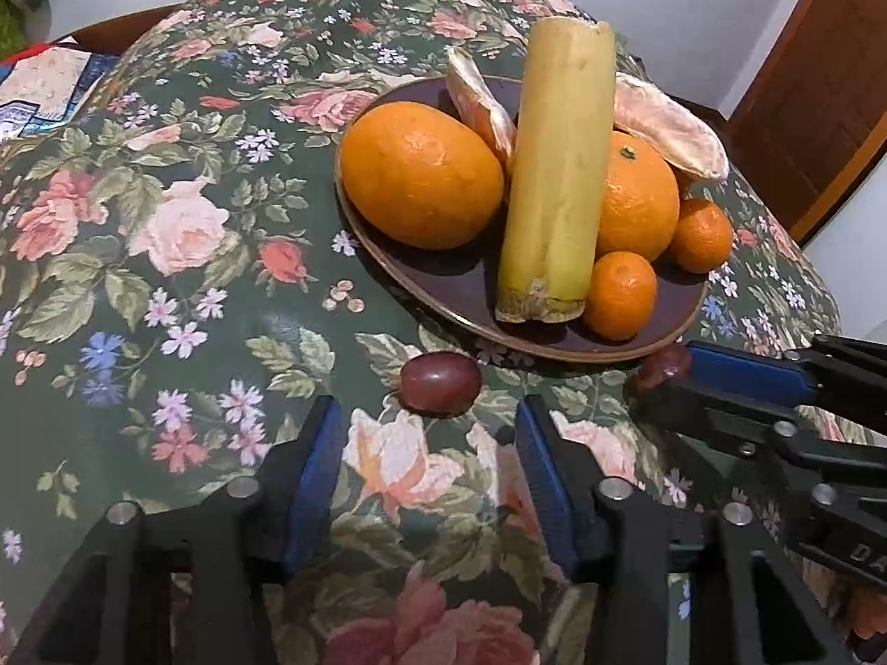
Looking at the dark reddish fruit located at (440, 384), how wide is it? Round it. Roughly 1 inch.
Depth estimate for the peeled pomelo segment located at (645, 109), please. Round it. I'd estimate 7 inches.
